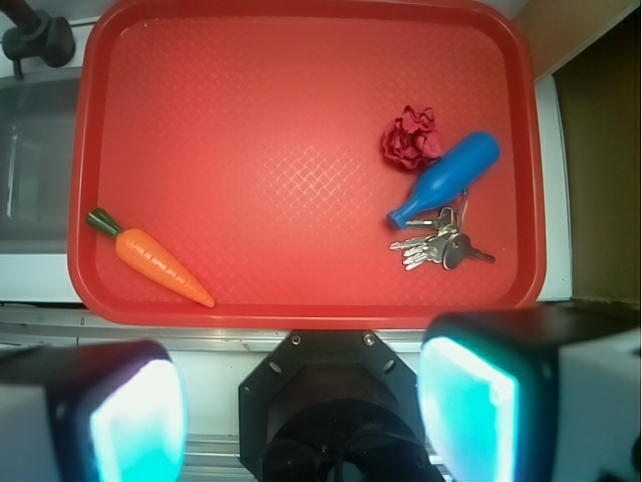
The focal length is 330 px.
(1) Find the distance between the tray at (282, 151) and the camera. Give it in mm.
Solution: 294
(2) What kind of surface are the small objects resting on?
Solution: They are resting on a red plastic tray with a textured surface.
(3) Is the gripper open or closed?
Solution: The gripper is open, with its two fingers held wide apart.
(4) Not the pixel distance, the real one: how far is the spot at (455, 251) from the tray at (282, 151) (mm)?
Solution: 178
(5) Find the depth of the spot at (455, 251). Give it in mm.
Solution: 291
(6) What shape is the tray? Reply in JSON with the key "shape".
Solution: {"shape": "rectangle with rounded corners"}
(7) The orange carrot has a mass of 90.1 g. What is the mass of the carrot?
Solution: The carrot has a mass of 90.1 g.
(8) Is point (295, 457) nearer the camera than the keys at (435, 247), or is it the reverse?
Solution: point (295, 457)
